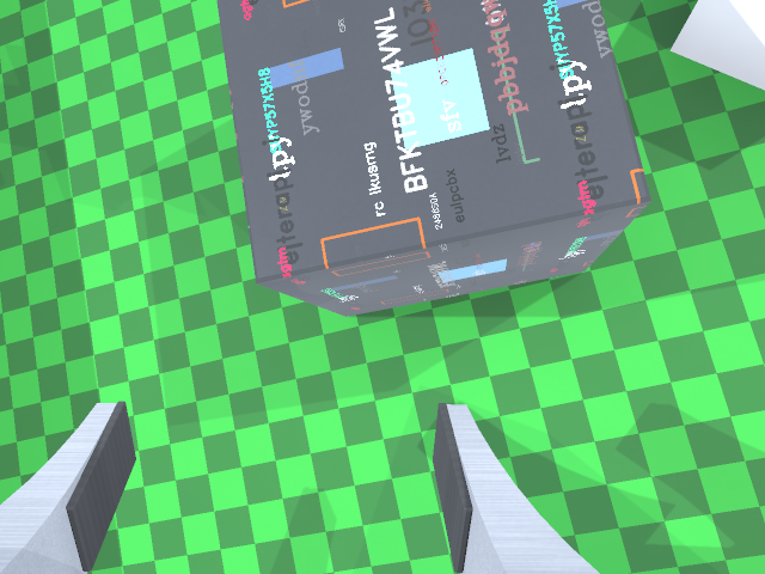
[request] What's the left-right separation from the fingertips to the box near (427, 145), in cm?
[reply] Around 2.8 cm right.
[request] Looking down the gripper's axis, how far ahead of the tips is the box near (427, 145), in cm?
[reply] Roughly 1.5 cm ahead of the tips.
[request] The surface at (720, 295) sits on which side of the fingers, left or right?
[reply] That's right.
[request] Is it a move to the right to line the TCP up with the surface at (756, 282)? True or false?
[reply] True
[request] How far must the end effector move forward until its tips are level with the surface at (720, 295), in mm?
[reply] 52 mm along the approach axis.
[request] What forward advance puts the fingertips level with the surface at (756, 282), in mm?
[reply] 52 mm along the approach axis.
